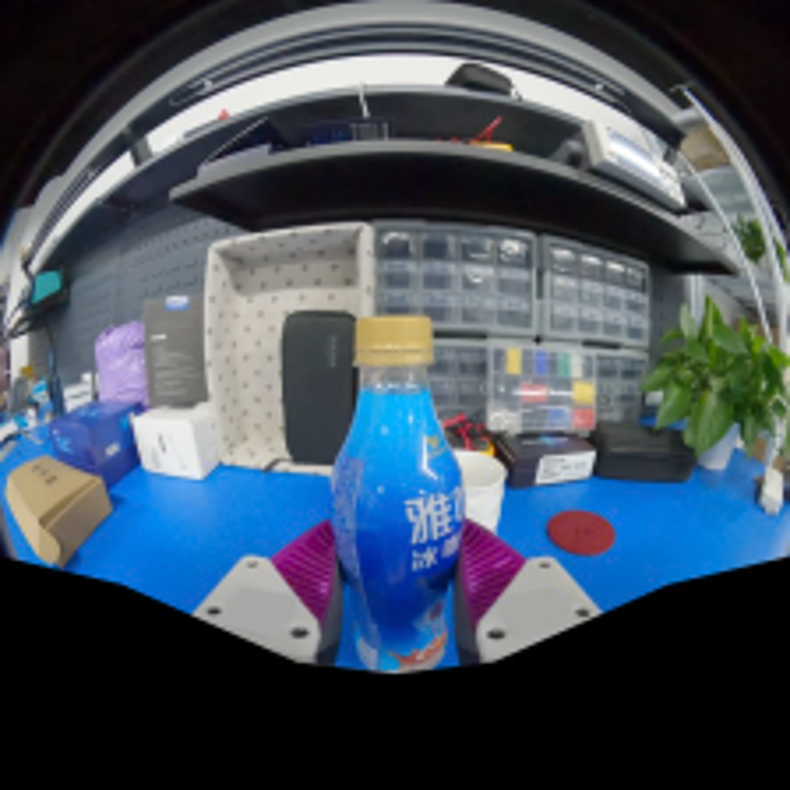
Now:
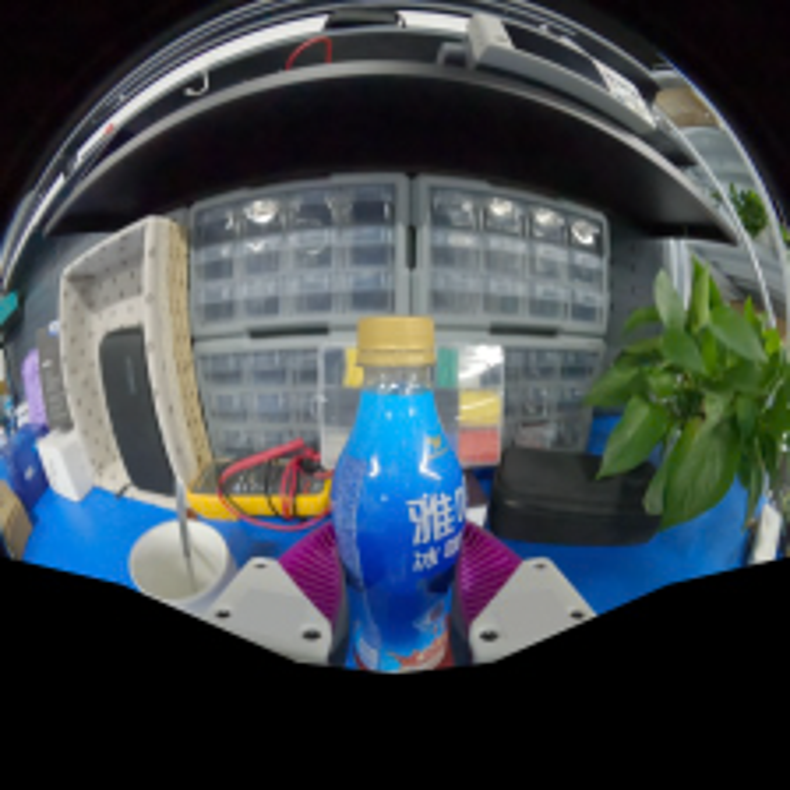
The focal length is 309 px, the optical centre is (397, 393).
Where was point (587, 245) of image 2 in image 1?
[637, 286]
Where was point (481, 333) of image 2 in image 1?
[577, 345]
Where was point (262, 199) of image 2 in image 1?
[437, 232]
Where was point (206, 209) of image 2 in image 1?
[387, 229]
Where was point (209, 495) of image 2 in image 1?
hidden
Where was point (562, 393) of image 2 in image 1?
[622, 389]
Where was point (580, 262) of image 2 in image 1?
[633, 298]
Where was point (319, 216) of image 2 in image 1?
[479, 254]
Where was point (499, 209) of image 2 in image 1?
[587, 261]
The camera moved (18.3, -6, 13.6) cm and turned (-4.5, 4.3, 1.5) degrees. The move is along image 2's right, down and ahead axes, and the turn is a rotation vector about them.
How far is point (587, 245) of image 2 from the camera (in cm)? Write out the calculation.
Same point in image 1: (637, 286)
Lens distortion: too large to triangulate
Depth by eye ≈ 32.4 cm
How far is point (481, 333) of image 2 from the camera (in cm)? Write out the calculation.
Same point in image 1: (577, 345)
Lens distortion: too large to triangulate
Depth by eye ≈ 35.5 cm
